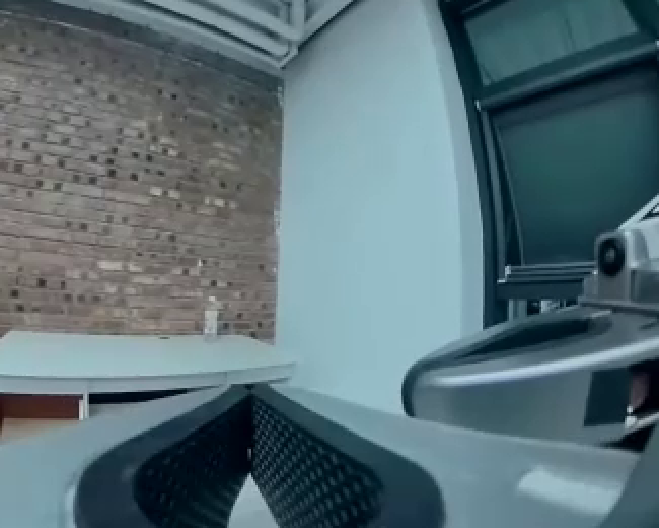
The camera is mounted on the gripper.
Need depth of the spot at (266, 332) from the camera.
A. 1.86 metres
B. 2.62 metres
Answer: A
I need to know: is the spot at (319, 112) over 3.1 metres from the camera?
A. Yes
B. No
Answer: B
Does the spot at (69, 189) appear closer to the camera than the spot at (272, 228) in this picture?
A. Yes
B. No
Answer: A
